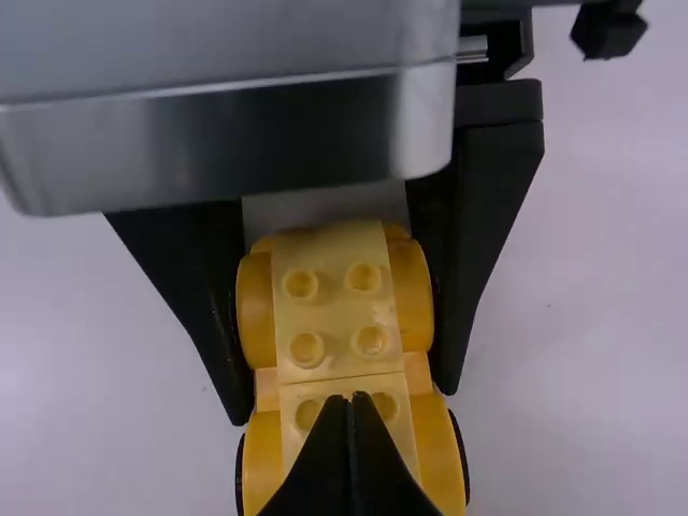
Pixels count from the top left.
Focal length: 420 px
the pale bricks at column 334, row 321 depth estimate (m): 0.103
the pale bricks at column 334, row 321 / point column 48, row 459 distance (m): 0.108
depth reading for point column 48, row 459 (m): 0.133
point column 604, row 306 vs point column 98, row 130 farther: point column 604, row 306
